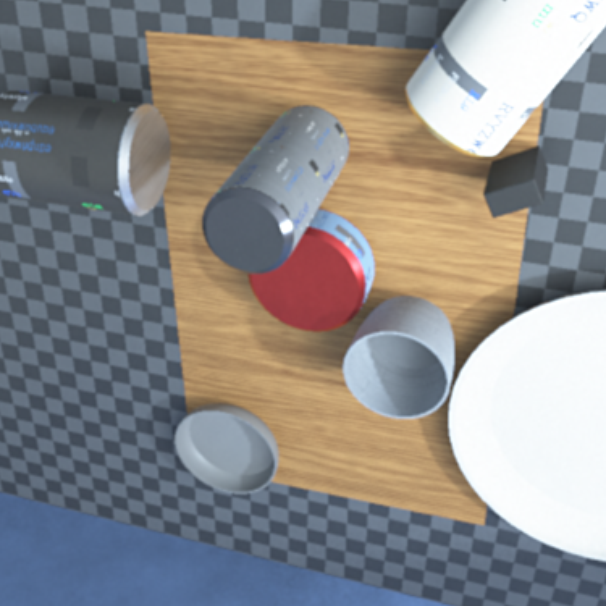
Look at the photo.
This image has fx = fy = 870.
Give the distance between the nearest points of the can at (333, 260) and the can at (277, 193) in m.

0.02 metres

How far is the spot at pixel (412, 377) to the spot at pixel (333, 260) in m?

0.12 metres

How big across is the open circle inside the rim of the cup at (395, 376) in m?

0.07 metres

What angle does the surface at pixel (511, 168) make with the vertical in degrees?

0 deg

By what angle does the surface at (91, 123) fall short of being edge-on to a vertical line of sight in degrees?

32 deg

